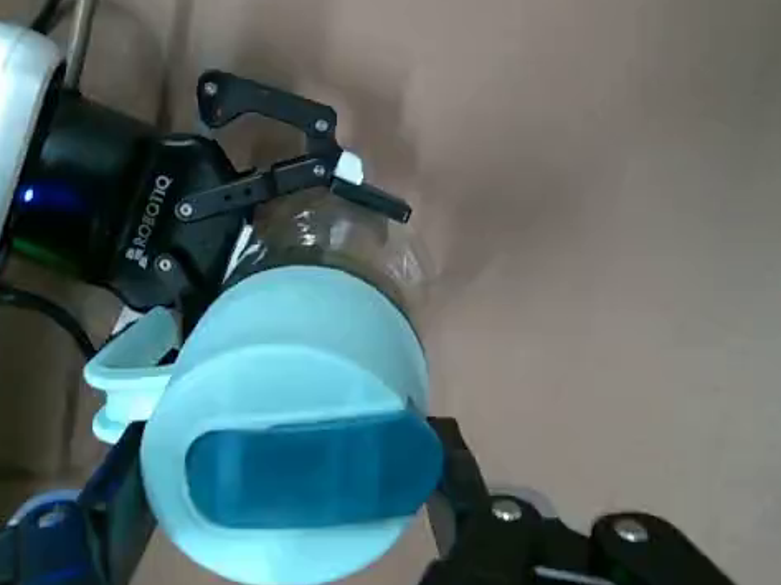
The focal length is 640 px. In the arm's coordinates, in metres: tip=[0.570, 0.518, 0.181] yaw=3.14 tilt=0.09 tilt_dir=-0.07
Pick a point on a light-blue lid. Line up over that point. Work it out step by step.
Light-blue lid: pixel (294, 450)
Where the gripper would land: (297, 438)
Offset right in the image: about 0.004 m
Offset up in the image: about 0.012 m
Image right, in the arm's axes = (cos(yaw), sin(yaw)) = (cos(3.14), sin(3.14)) = (-1.000, 0.002)
Image up, in the arm's axes = (-sin(yaw), cos(yaw)) = (-0.002, -1.000)
Move = offset right * image right + offset up * image up = 0.004 * (-1.000, 0.002) + 0.012 * (-0.002, -1.000) = (-0.004, -0.012) m
Goal = tip + move = (0.570, 0.518) + (-0.004, -0.012) = (0.566, 0.506) m
Length of the move = sqrt((-0.004)^2 + (-0.012)^2) = 0.013 m
Already lined up (within 0.02 m)? 0.013 < 0.02, so yes
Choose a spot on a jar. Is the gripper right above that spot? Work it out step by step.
Jar: pixel (355, 237)
Where the gripper would land: (297, 438)
Offset right in the image: about 0.009 m
Offset up in the image: about 0.035 m
Image right, in the arm's axes = (cos(yaw), sin(yaw)) = (cos(3.14), sin(3.14)) = (-1.000, 0.002)
Image up, in the arm's axes = (-sin(yaw), cos(yaw)) = (-0.002, -1.000)
Move = offset right * image right + offset up * image up = 0.009 * (-1.000, 0.002) + 0.035 * (-0.002, -1.000) = (-0.009, -0.035) m
Goal = tip + move = (0.570, 0.518) + (-0.009, -0.035) = (0.561, 0.483) m
Length of the move = sqrt((-0.009)^2 + (-0.035)^2) = 0.036 m
Lined up (within 0.02 m)? 0.036 >= 0.02, so no
